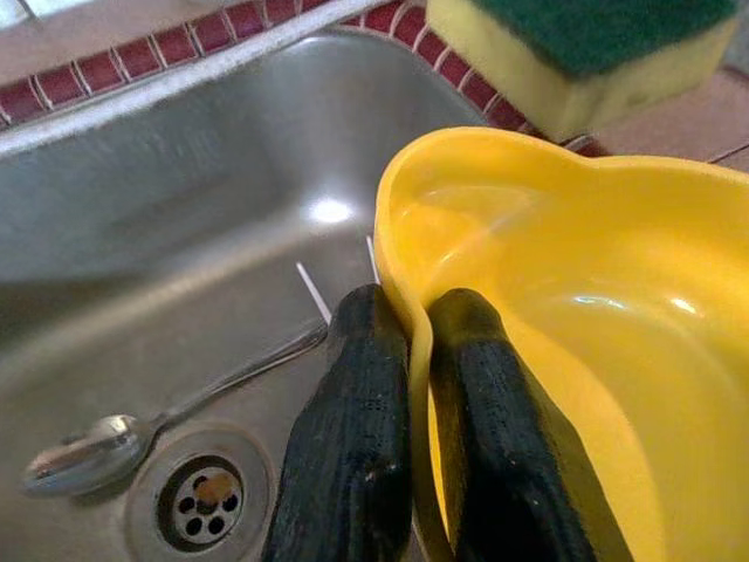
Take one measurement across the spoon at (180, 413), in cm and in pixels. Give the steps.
Actual span ≈ 19.0 cm
Edges: (24, 492), (311, 348)
Apparent span = √((311 - 24)² + (492 - 348)²) = 321 px
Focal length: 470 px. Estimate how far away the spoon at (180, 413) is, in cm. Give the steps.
Depth = focal length × actual span / apparent span = 470 × 19.0 / 321 = 27.8 cm
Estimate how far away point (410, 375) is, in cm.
7.6
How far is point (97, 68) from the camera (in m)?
0.229
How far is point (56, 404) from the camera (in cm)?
30.0
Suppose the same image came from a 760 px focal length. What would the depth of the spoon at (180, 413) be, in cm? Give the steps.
Depth = focal length × actual span / apparent span = 760 × 19.0 / 321 = 45.0 cm
